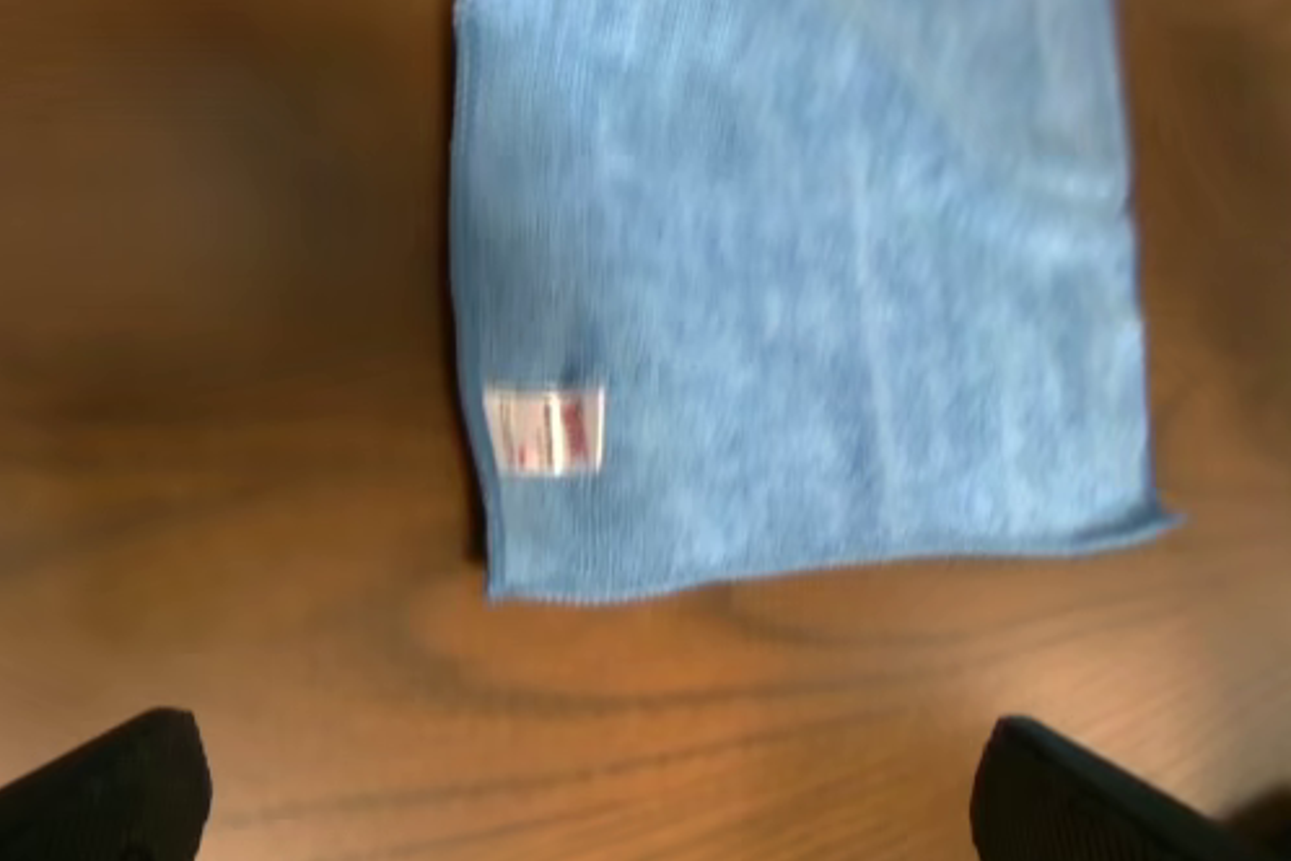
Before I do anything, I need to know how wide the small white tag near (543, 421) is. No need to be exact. 22 mm
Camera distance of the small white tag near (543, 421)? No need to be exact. 218 mm
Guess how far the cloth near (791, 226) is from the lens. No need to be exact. 265 mm
